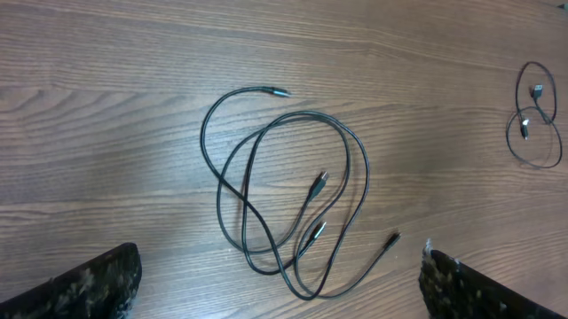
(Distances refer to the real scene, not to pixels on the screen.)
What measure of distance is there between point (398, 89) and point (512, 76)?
33.5cm

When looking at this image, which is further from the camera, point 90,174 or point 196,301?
point 196,301

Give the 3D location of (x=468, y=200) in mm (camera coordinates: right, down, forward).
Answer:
(359, 80, 560)

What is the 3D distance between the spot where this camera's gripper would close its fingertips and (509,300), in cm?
6.0

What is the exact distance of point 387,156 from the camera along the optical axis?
48.7cm

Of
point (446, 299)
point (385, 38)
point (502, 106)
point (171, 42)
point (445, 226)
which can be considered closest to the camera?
point (446, 299)

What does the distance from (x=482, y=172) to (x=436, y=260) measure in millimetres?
605

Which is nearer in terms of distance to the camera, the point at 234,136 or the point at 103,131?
the point at 103,131

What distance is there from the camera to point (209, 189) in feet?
1.229

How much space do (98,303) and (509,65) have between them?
81.0cm

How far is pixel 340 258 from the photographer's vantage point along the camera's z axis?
44.6cm

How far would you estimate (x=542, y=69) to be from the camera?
67.2 centimetres

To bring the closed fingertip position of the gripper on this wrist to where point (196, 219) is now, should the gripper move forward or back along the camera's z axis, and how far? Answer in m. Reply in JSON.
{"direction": "forward", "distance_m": 0.272}

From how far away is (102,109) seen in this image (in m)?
0.331

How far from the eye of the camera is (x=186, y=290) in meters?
0.360

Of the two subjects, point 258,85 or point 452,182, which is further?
point 452,182

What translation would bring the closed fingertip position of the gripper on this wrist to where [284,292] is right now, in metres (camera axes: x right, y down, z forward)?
(0.000, 0.156, 0.314)

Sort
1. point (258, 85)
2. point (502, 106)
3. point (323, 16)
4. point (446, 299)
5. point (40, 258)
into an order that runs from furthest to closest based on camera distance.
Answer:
point (502, 106) > point (323, 16) > point (258, 85) > point (40, 258) > point (446, 299)

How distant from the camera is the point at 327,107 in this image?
446 mm

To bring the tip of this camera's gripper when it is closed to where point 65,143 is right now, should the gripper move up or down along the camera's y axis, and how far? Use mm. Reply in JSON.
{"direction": "up", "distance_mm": 51}

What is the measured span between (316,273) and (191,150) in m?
0.254

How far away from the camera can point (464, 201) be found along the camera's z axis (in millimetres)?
556

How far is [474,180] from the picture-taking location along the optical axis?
0.569 meters

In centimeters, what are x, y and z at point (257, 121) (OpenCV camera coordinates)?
(-3.8, -5.3, 40.2)

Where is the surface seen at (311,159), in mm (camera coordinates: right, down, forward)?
(40, 0, 433)

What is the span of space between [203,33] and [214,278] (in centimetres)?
32.2

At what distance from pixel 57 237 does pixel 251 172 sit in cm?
23.0
